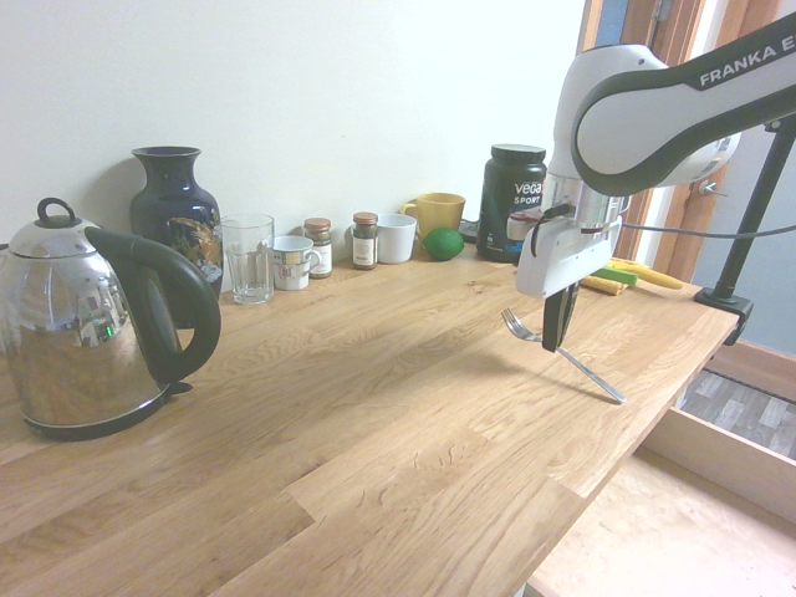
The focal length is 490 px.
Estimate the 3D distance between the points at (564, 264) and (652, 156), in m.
0.18
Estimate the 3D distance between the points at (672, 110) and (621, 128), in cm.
3.7
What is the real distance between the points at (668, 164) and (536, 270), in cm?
16.9
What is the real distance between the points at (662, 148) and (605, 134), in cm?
4.5
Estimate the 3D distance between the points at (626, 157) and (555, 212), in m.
0.13
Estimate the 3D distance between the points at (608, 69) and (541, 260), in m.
0.20
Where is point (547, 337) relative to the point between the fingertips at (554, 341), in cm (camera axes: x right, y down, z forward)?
-1.0, -0.5, -0.5
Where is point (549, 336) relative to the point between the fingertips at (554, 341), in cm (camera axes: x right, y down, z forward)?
-0.9, -0.7, -0.7
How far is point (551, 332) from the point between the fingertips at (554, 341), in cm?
1.9
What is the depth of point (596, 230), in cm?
55.5
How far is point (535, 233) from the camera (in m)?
0.51
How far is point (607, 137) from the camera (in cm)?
40.0
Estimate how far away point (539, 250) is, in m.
0.52
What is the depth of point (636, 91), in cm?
38.5
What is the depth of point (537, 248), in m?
0.52
